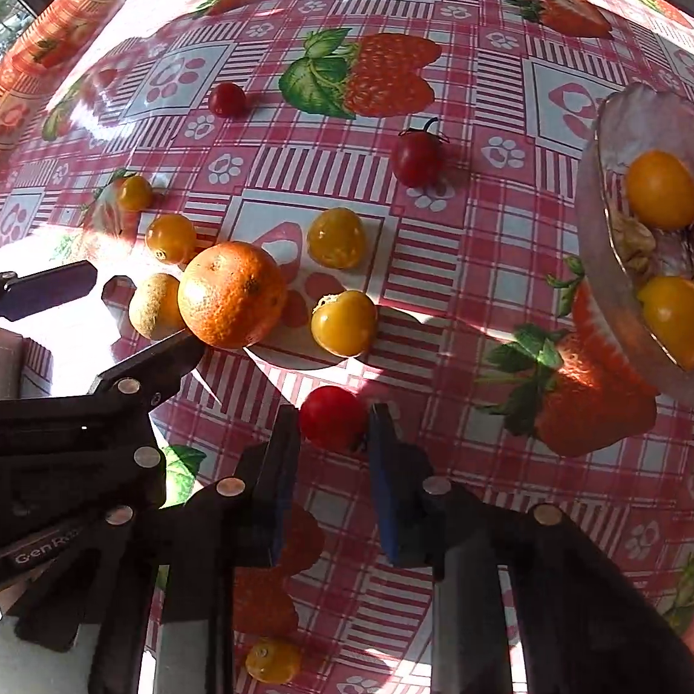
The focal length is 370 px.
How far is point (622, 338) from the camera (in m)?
0.098
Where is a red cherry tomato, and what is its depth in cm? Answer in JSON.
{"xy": [333, 417], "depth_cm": 11.7}
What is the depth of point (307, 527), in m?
0.125
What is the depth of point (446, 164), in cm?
14.4
